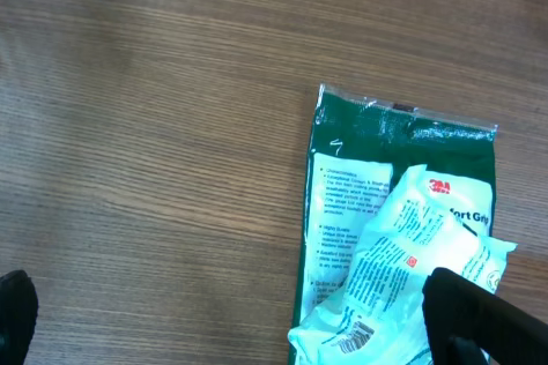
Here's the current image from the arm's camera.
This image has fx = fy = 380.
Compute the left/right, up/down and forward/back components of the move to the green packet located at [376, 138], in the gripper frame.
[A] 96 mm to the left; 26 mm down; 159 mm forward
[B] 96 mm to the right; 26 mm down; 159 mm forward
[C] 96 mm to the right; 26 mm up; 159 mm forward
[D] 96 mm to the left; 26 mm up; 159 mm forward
B
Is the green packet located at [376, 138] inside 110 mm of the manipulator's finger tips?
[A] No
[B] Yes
A
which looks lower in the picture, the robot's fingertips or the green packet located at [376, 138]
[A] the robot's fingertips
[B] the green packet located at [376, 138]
A
